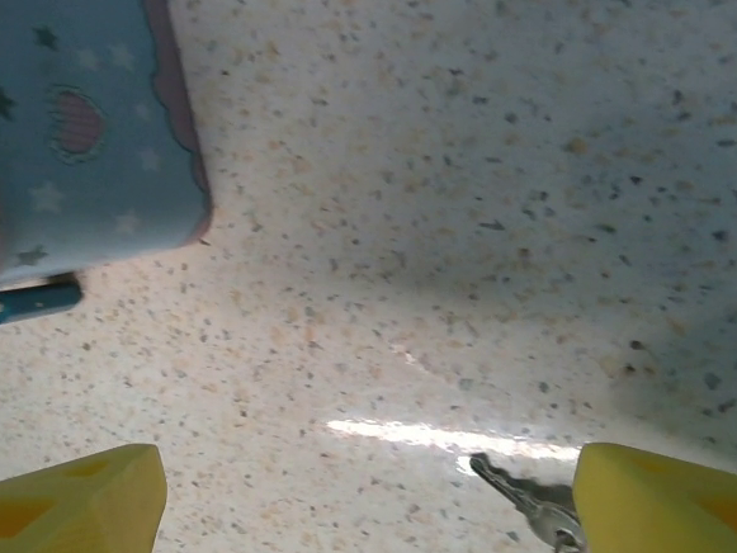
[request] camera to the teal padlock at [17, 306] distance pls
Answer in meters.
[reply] 0.161 m.
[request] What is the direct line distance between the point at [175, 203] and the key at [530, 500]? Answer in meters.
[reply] 0.117 m.
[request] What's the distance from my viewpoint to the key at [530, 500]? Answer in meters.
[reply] 0.117 m.
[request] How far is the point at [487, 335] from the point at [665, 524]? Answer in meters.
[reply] 0.053 m.
